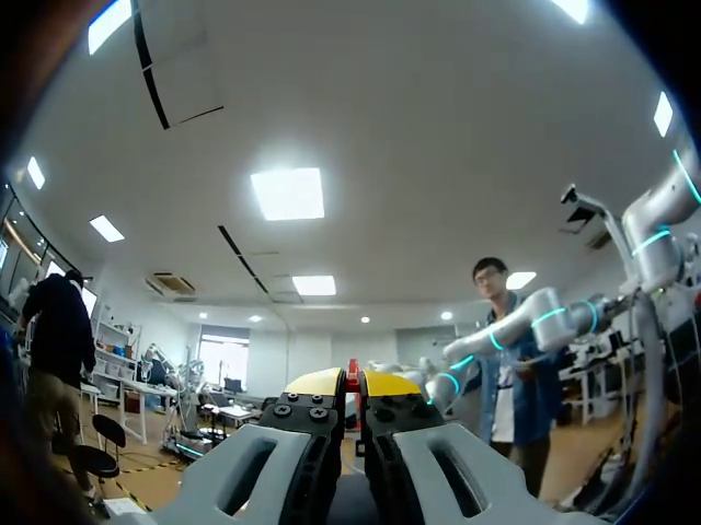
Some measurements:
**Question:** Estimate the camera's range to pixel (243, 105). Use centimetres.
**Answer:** Looks like 112.0 cm.

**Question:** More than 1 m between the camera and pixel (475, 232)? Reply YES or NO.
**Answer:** YES.

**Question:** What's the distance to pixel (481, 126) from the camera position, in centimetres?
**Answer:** 128.1 cm from the camera.

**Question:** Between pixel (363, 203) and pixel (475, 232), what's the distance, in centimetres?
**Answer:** Around 139.6 cm, point to point.

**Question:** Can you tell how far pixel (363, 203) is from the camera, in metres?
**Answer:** 2.069 m.

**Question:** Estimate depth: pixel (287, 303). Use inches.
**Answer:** The depth is 157.0 in.

